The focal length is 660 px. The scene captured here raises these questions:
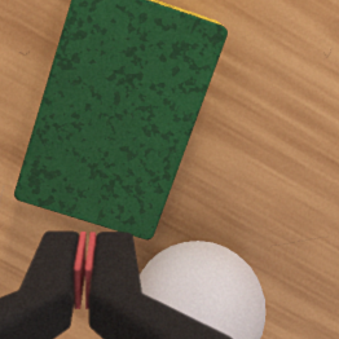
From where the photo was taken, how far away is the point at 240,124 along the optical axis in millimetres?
301

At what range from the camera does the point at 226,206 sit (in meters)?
0.314

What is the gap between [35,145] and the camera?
273 mm

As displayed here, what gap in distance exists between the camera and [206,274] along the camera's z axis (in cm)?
27.3

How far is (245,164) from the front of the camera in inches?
12.11

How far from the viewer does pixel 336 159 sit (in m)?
0.309

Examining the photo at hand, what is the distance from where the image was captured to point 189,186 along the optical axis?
0.310 meters

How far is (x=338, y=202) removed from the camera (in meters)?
0.315

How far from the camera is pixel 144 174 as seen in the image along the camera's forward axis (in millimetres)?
279
